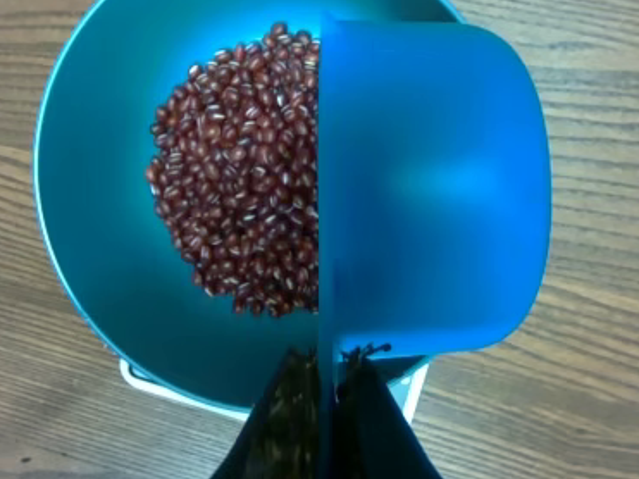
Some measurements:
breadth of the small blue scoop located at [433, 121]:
1.6in.
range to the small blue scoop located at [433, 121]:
3.7in.
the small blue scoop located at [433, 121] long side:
2.4in.
